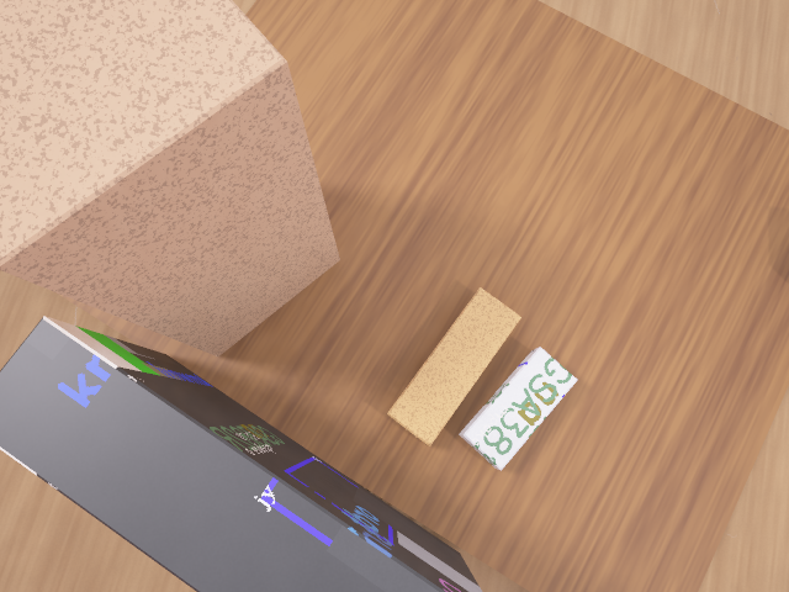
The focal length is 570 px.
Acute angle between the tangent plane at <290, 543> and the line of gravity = 90 deg
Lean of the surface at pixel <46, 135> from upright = 90 deg
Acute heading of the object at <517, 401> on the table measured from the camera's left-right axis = 47 deg
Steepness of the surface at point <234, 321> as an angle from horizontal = 90 deg
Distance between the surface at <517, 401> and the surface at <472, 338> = 34 mm
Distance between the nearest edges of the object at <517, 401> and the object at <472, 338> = 9 mm
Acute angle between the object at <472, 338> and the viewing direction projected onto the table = 32 deg
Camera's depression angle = 77 deg
